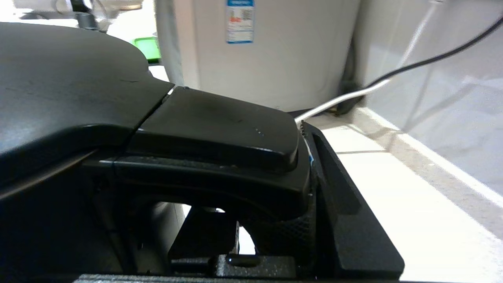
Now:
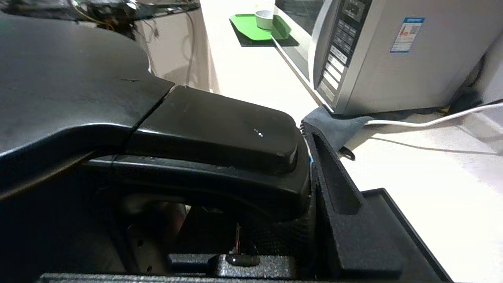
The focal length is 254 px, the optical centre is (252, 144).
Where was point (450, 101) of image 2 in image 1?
hidden
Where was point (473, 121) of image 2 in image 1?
[360, 117]
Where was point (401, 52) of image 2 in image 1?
[242, 43]
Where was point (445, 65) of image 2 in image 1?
[310, 56]
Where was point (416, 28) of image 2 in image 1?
[249, 13]
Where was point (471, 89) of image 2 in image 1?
[351, 83]
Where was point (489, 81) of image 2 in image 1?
[364, 71]
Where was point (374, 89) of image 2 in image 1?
[231, 90]
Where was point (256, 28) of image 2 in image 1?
[152, 48]
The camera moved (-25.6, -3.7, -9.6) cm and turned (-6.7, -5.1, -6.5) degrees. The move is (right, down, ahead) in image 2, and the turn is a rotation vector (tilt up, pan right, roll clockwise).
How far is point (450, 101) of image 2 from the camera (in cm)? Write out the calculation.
Match in image 1: hidden, so can't triangulate
Depth ≈ 66.6 cm
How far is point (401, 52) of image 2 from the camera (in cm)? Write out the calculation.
Match in image 1: (242, 43)
Lens distortion: small
Corrected for the turn = (242, 43) rotated by (6.7, 5.1, 6.5) degrees = (279, 7)
Parallax in x = 279 - 401 = -122 px
Pixels from centre = 279 - 252 = 27 px
Depth = (focal length * move right - pixels from centre * move ahead) / parallax = (254 * (-25.6) - 27 * (-9.6)) / (-122) = (-6502.4 - (-259.2)) / (-122) = -6243.2 / (-122) = 51.2 cm
